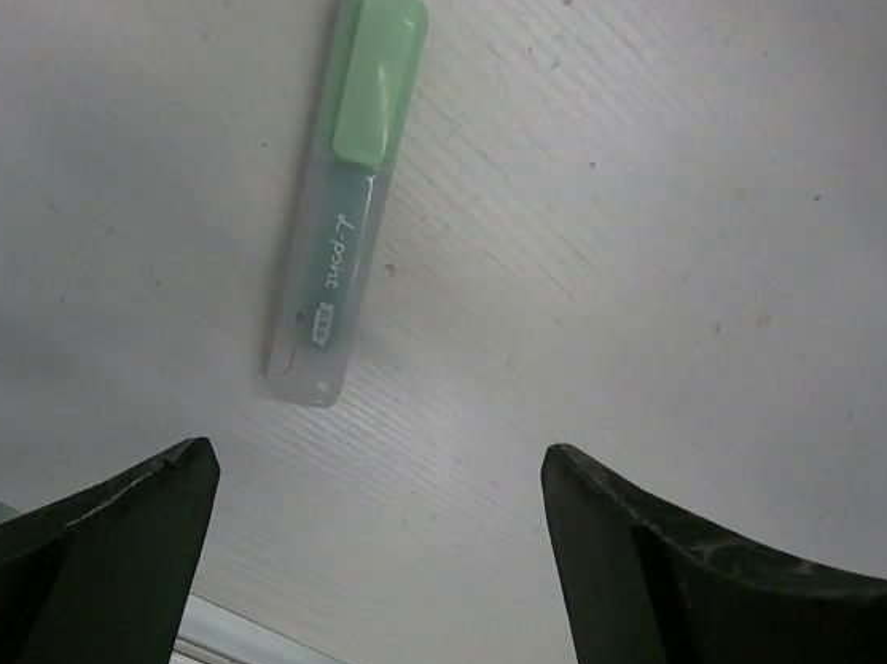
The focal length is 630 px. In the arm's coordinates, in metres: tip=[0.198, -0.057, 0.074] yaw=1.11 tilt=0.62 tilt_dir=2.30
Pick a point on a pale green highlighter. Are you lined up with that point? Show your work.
Pale green highlighter: at (381, 29)
Where the gripper would land if it went straight down: (339, 386)
Offset right in the picture ~ 0.014 m
Offset up in the picture ~ 0.101 m
Picture right, in the arm's axes = (cos(yaw), sin(yaw)) = (cos(1.11), sin(1.11)) = (0.445, 0.896)
Picture up, in the arm's axes = (-sin(yaw), cos(yaw)) = (-0.896, 0.445)
Move = offset right * picture right + offset up * picture up = 0.014 * (0.445, 0.896) + 0.101 * (-0.896, 0.445) = (-0.084, 0.057) m
Goal = tip + move = (0.198, -0.057) + (-0.084, 0.057) = (0.114, 0.000) m
Distance to move = sqrt((-0.084)**2 + 0.057**2) = 0.102 m
Lined up (within 0.02 m)? 0.102 >= 0.02, so no
